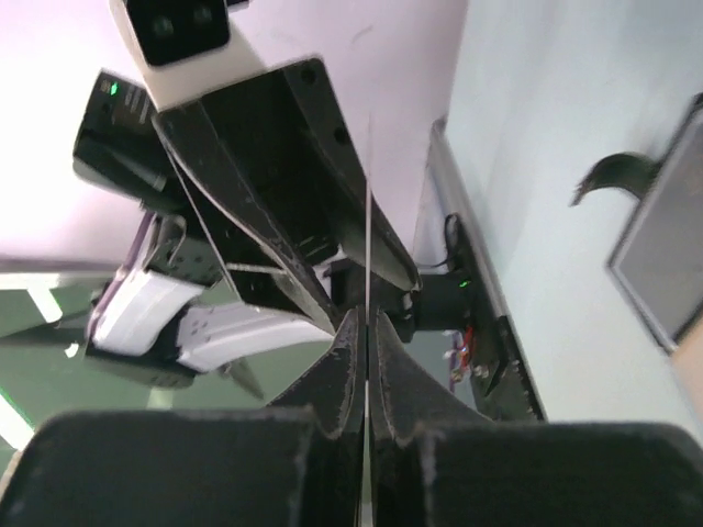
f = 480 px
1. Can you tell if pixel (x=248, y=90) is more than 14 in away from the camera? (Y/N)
N
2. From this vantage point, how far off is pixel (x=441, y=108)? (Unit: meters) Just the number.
0.678
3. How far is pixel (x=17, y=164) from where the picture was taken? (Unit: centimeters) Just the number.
69.0
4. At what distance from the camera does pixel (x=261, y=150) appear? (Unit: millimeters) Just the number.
233
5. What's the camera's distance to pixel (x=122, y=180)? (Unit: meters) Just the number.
0.295
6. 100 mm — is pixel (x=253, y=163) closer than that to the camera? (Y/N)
N
